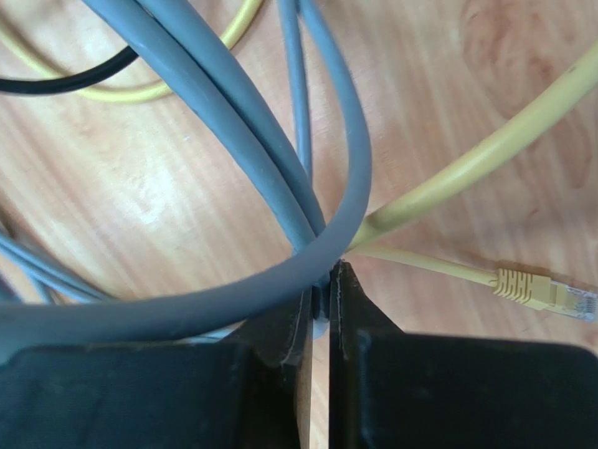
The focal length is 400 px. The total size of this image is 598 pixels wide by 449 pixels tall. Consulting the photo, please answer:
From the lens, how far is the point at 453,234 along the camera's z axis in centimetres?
17.9

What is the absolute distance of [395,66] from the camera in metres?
0.152

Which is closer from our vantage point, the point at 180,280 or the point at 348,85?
the point at 348,85

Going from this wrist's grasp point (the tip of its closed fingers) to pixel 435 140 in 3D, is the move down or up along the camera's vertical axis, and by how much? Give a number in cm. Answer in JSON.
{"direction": "up", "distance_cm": 5.1}

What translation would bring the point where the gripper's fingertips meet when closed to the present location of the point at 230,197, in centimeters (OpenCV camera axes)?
(-4.2, -3.1, 6.0)

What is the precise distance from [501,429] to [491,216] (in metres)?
0.156

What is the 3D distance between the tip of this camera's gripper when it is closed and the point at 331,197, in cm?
5.1

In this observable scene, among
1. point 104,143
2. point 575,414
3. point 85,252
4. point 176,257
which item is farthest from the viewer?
point 85,252

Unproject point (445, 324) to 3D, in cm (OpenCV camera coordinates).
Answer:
(7.6, 5.2, 20.5)

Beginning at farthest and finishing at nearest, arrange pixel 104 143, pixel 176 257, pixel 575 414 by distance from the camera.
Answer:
pixel 176 257 → pixel 104 143 → pixel 575 414

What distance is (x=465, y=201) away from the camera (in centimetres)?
16.9

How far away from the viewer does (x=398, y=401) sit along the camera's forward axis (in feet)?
0.117

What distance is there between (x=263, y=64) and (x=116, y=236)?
0.148 m

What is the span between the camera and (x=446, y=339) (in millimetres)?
34

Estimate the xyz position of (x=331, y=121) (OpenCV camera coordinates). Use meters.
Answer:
(0.014, -0.044, 0.172)

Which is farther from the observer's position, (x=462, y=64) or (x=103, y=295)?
(x=103, y=295)

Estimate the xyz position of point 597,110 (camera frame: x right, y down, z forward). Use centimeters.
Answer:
(10.7, -4.1, 13.7)

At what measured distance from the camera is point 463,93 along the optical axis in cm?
14.9

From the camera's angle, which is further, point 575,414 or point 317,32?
point 317,32

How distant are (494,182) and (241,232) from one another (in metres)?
0.127

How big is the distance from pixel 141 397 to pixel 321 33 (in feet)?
0.488

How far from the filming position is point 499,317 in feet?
0.629

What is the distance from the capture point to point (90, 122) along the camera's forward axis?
215 millimetres

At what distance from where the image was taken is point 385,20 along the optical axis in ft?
0.479

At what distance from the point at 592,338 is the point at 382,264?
10.4 cm

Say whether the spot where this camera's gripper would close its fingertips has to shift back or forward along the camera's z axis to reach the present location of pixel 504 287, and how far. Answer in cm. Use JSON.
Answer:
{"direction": "forward", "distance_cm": 3.1}
